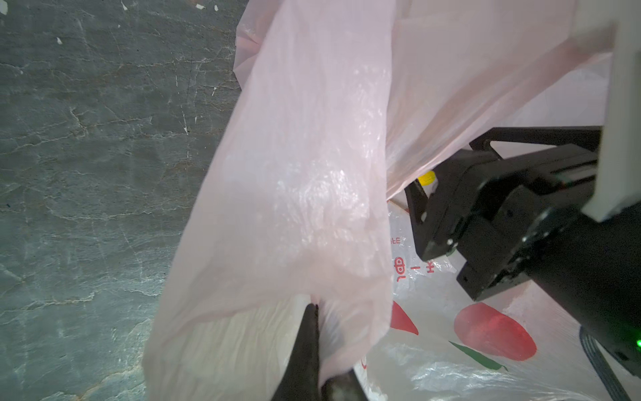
Q1. how far between the spot at pixel [129, 132] and the floor @ [87, 174]
Report lengths in centimeters. Tell me briefly.
A1. Close to 4.1 cm.

Q2. how far between the spot at pixel [107, 247] and the spot at pixel [71, 37]
Report lengths in centimeters. Tell me briefly.
A2. Close to 15.5 cm.

Q3. how far between the spot at pixel [73, 233] and the spot at pixel [101, 194]
Report lengths in centimeters. Tell me briefly.
A3. Close to 3.1 cm.

Q4. how far between the spot at pixel [275, 371] and the spot at pixel [136, 280]
Report lengths in centimeters. Tell me briefly.
A4. Close to 14.7 cm.

Q5. What's the distance from my viewpoint to the floor @ [87, 174], in centimeters? Answer in a sentence.
A5. It's about 17.1 cm away.

Q6. Estimate how far from the lens the spot at pixel [107, 247] is. Report lengths in centimeters. Answer in a sentence.
A6. It's roughly 17.3 cm from the lens.

